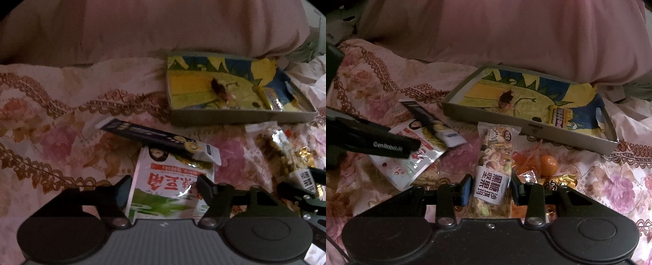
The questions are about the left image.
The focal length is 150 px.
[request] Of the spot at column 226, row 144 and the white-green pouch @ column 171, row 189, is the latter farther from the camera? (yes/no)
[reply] no
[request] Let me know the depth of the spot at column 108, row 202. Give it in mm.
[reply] about 75 millimetres
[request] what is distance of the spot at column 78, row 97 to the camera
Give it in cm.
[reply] about 30.8 centimetres
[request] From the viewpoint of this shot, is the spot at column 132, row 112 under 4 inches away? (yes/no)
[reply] no
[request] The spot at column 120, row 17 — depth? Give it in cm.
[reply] about 37.8 centimetres
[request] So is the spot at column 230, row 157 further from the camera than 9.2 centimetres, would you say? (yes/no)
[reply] yes
